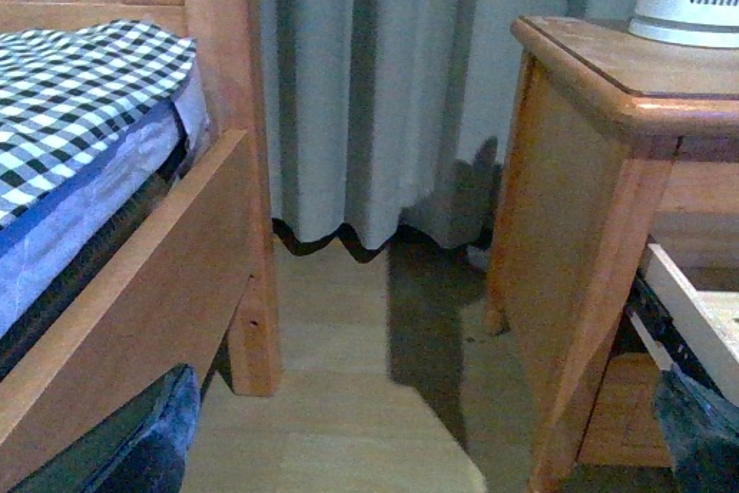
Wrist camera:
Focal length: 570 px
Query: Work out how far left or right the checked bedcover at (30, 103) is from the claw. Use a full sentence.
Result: To be in line with the checked bedcover at (30, 103), the fingertips should slide 8.3 in left.
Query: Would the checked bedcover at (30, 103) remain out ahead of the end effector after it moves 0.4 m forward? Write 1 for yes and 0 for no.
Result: 0
